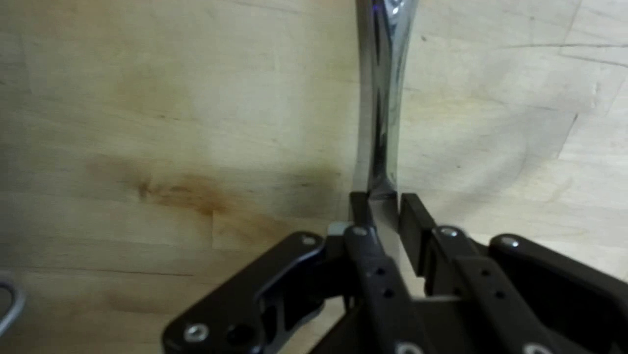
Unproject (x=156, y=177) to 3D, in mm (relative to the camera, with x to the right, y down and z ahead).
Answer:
(-75, 0, 169)

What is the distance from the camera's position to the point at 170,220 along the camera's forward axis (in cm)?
17.9

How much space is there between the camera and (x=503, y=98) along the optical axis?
164 millimetres

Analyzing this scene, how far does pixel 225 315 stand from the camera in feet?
0.28

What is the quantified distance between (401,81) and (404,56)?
0.01 metres

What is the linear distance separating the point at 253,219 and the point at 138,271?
0.224ft

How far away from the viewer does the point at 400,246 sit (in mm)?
193

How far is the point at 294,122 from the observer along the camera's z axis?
16.2 cm

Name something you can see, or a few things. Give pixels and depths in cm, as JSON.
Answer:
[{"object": "knife", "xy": [388, 108], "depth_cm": 15.4}, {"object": "worktop", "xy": [245, 98], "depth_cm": 15.6}]

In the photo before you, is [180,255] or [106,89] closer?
[106,89]

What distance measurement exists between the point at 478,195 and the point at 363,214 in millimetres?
76

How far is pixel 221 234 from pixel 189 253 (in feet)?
0.07

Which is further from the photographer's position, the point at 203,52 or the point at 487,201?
the point at 487,201

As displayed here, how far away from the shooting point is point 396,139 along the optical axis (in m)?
0.17

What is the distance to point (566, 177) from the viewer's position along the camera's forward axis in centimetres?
18.3

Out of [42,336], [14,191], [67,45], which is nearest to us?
[67,45]

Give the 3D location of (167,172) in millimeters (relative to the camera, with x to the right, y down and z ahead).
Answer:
(-70, -3, 168)

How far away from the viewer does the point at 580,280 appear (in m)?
0.10
